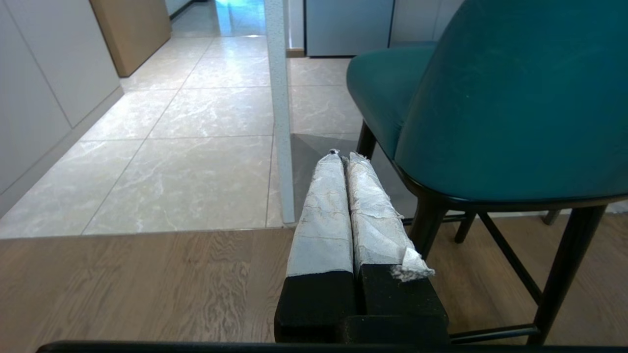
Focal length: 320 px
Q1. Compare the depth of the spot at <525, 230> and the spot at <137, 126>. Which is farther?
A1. spot at <137, 126>

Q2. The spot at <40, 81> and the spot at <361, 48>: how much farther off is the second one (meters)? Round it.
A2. 1.2

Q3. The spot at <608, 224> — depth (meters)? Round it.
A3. 1.1

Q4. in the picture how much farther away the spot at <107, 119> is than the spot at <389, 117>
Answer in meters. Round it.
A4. 1.3

